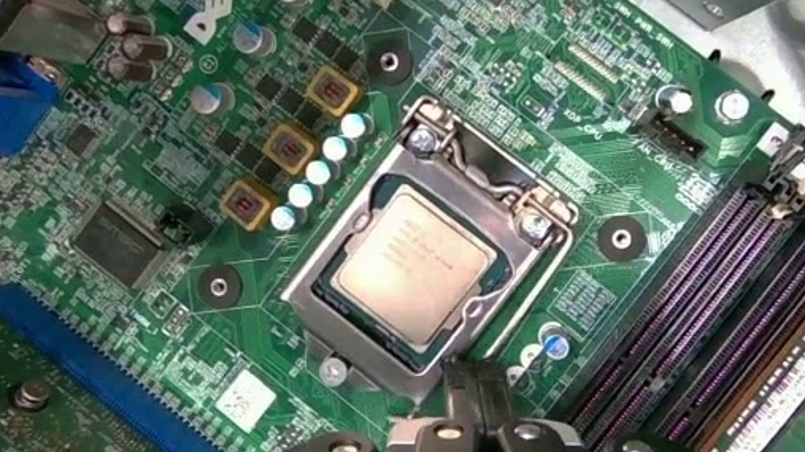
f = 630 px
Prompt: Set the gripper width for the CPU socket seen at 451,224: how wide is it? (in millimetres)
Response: 53 mm

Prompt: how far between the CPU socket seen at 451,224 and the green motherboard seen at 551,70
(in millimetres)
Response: 47 mm

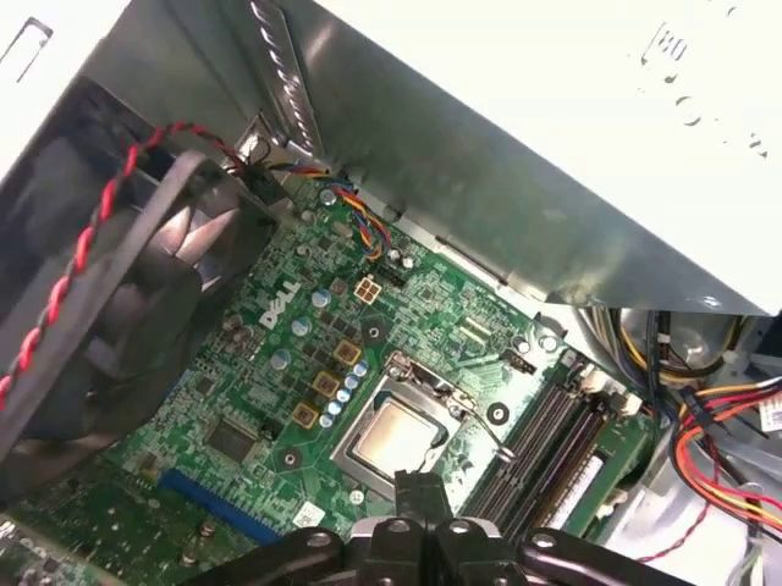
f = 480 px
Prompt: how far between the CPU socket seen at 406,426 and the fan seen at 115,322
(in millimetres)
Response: 150 mm

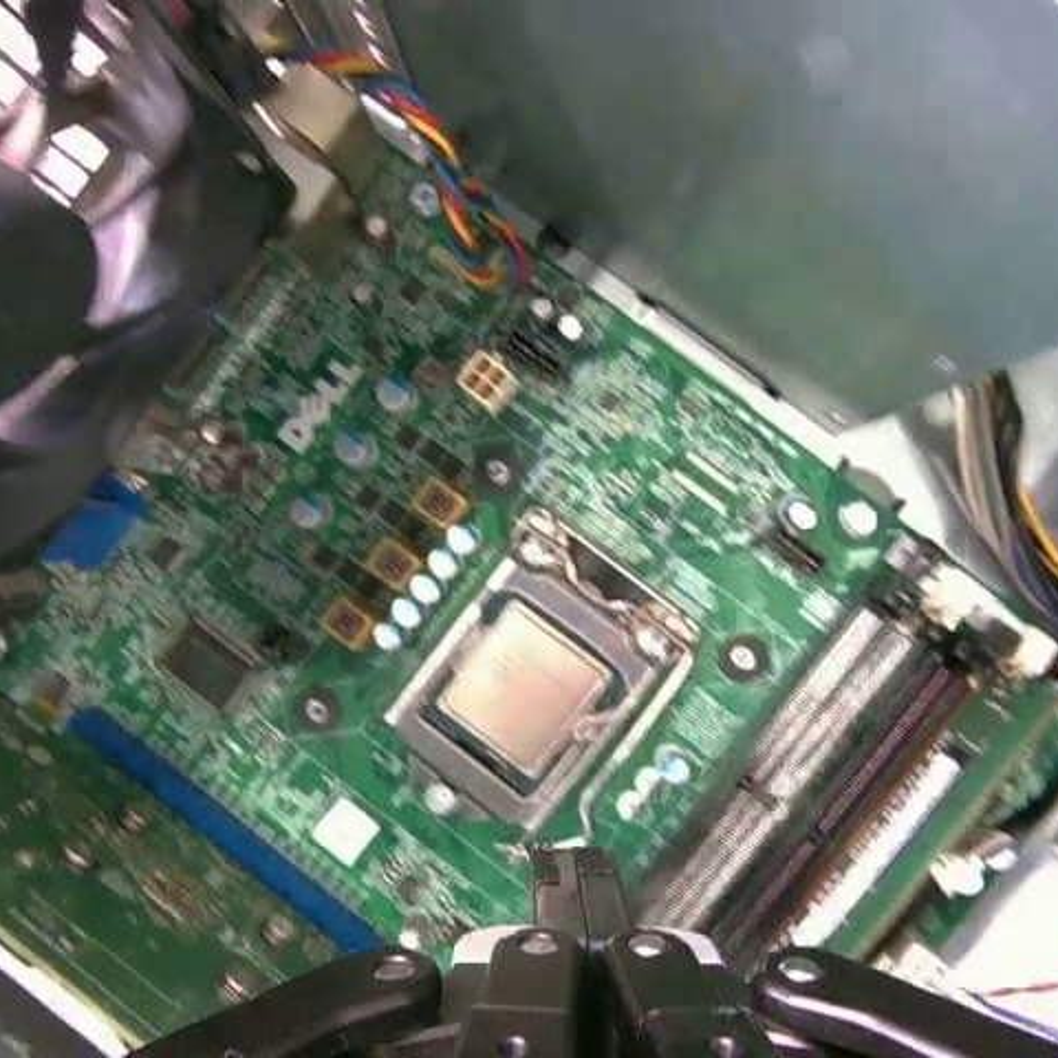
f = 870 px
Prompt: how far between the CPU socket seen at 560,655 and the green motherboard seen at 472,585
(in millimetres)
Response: 27 mm

